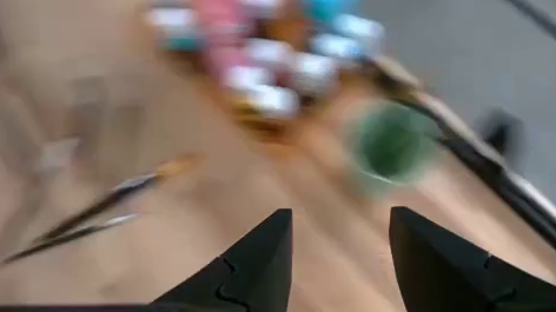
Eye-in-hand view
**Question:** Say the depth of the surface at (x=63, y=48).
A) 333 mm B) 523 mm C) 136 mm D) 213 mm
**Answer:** B)

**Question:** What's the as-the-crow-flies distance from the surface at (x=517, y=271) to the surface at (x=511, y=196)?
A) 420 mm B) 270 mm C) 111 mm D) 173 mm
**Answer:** A)

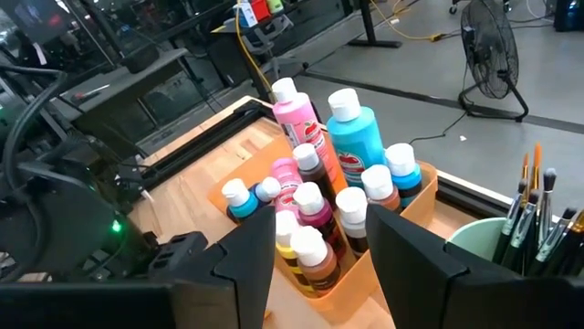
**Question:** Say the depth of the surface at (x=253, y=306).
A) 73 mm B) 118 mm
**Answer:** A)

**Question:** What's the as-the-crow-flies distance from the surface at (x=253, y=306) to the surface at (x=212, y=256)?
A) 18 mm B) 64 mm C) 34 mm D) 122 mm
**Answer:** A)

